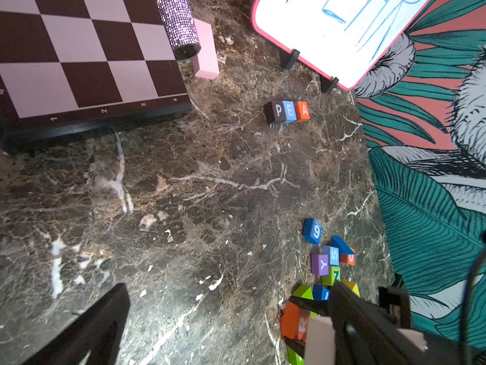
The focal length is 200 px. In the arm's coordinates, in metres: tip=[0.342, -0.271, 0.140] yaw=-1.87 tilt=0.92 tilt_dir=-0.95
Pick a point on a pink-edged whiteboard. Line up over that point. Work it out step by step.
Pink-edged whiteboard: pixel (341, 33)
Where the gripper would land: (146, 260)
Error right in the picture ≈ 0.278 m
Error up in the picture ≈ 0.334 m
Picture right, in the arm's axes = (cos(yaw), sin(yaw)) = (cos(-1.87), sin(-1.87)) = (-0.295, -0.956)
Picture up, in the arm's axes = (-sin(yaw), cos(yaw)) = (0.956, -0.295)
Move = error right × picture right + error up × picture up = 0.278 × (-0.295, -0.956) + 0.334 × (0.956, -0.295) = (0.237, -0.364) m
New position = tip + move = (0.342, -0.271) + (0.237, -0.364) = (0.579, -0.635) m
Distance to move = √(0.237² + (-0.364)²) = 0.434 m
Already lined up (within 0.02 m)? 0.434 ≥ 0.02, so no
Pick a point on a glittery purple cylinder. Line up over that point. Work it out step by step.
Glittery purple cylinder: pixel (179, 24)
Where the gripper would land: (146, 260)
Error right in the picture ≈ 0.003 m
Error up in the picture ≈ 0.212 m
Picture right, in the arm's axes = (cos(yaw), sin(yaw)) = (cos(-1.87), sin(-1.87)) = (-0.295, -0.956)
Picture up, in the arm's axes = (-sin(yaw), cos(yaw)) = (0.956, -0.295)
Move = error right × picture right + error up × picture up = 0.003 × (-0.295, -0.956) + 0.212 × (0.956, -0.295) = (0.202, -0.065) m
New position = tip + move = (0.342, -0.271) + (0.202, -0.065) = (0.544, -0.336) m
Distance to move = √(0.202² + (-0.065)²) = 0.212 m
Already lined up (within 0.02 m)? 0.212 ≥ 0.02, so no
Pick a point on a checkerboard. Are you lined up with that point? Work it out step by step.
Checkerboard: pixel (67, 62)
Where the gripper would land: (146, 260)
Error right in the picture ≈ -0.077 m
Error up in the picture ≈ 0.136 m
Picture right, in the arm's axes = (cos(yaw), sin(yaw)) = (cos(-1.87), sin(-1.87)) = (-0.295, -0.956)
Picture up, in the arm's axes = (-sin(yaw), cos(yaw)) = (0.956, -0.295)
Move = error right × picture right + error up × picture up = -0.077 × (-0.295, -0.956) + 0.136 × (0.956, -0.295) = (0.153, 0.033) m
New position = tip + move = (0.342, -0.271) + (0.153, 0.033) = (0.495, -0.238) m
Distance to move = √(0.153² + 0.033²) = 0.157 m
Lined up (within 0.02 m)? 0.157 ≥ 0.02, so no
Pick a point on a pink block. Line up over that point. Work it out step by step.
Pink block: pixel (205, 66)
Where the gripper would land: (146, 260)
Error right in the picture ≈ 0.046 m
Error up in the picture ≈ 0.200 m
Picture right, in the arm's axes = (cos(yaw), sin(yaw)) = (cos(-1.87), sin(-1.87)) = (-0.295, -0.956)
Picture up, in the arm's axes = (-sin(yaw), cos(yaw)) = (0.956, -0.295)
Move = error right × picture right + error up × picture up = 0.046 × (-0.295, -0.956) + 0.200 × (0.956, -0.295) = (0.178, -0.103) m
New position = tip + move = (0.342, -0.271) + (0.178, -0.103) = (0.520, -0.374) m
Distance to move = √(0.178² + (-0.103)²) = 0.206 m
Already lined up (within 0.02 m)? 0.206 ≥ 0.02, so no
